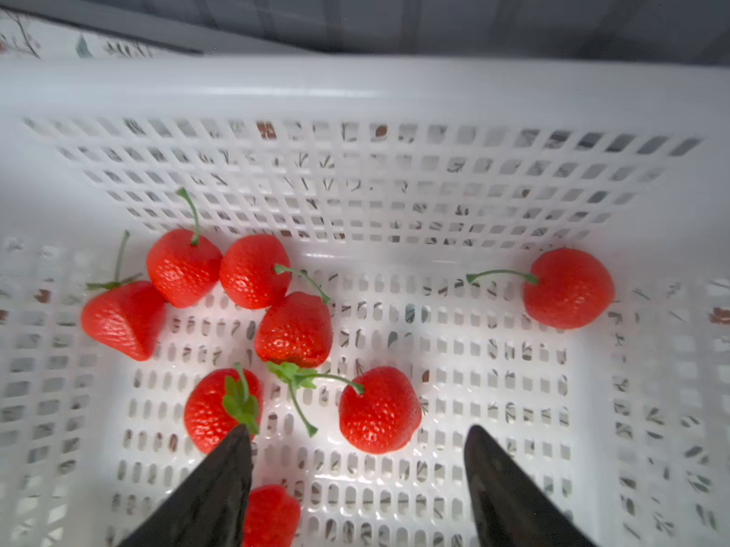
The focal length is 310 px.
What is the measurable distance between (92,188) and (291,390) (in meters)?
0.137

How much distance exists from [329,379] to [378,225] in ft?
0.287

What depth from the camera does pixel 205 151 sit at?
0.120 metres

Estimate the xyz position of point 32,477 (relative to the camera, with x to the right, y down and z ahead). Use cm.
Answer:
(-16.7, 9.5, 15.2)

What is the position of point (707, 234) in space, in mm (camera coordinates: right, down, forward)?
(133, -14, 121)

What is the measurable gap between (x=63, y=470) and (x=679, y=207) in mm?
313

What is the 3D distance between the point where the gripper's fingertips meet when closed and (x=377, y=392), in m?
0.056

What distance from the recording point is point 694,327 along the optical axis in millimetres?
141

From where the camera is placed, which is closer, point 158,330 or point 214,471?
point 214,471

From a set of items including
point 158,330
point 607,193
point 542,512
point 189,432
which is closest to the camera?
point 542,512

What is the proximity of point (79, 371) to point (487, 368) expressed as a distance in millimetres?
229

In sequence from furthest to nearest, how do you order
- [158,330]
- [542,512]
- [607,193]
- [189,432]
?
[158,330], [189,432], [607,193], [542,512]

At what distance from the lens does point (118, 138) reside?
0.381 feet

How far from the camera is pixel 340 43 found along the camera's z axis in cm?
22.5

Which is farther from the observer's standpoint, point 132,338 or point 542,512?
point 132,338

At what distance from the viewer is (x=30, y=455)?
151mm

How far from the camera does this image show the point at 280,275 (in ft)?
0.547

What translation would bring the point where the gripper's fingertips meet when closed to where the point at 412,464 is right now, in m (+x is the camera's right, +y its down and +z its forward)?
(0.027, 0.048, 0.073)

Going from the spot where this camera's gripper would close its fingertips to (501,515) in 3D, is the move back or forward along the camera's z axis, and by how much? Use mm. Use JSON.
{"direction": "back", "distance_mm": 18}

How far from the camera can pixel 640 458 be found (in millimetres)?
159

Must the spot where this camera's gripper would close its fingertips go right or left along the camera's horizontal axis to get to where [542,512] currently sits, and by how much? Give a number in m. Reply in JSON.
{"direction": "right", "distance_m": 0.038}

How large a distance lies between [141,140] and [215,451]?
0.109 metres

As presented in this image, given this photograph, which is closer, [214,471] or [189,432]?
[214,471]

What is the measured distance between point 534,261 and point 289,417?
0.162m

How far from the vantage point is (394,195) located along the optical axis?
136 millimetres

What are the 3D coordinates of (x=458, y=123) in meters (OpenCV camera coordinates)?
(0.030, -0.045, 0.099)

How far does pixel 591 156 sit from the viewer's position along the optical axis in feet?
0.348
